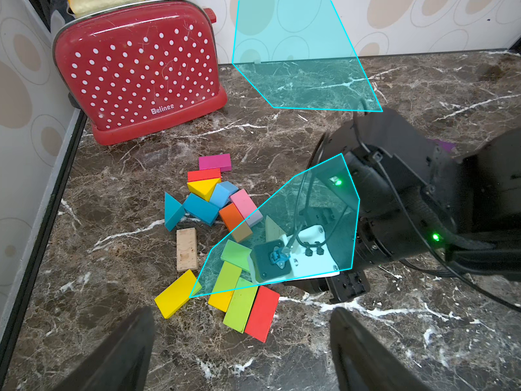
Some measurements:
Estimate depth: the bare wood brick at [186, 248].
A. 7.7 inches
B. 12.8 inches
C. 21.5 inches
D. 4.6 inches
B. 12.8 inches
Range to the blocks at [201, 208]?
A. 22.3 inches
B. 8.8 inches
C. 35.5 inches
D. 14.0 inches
D. 14.0 inches
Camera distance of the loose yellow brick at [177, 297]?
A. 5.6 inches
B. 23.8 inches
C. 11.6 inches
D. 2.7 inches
C. 11.6 inches
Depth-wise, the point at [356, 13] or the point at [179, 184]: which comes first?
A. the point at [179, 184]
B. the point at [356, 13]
A. the point at [179, 184]
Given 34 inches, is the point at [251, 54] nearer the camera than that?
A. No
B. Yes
B. Yes
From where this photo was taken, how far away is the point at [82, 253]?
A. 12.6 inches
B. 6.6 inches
A. 12.6 inches
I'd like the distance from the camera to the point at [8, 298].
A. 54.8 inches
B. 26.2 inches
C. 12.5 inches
C. 12.5 inches
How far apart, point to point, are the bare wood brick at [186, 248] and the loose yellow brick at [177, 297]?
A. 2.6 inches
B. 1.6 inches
A. 2.6 inches
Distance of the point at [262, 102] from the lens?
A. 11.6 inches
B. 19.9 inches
B. 19.9 inches
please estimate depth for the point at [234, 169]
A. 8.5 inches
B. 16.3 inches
B. 16.3 inches
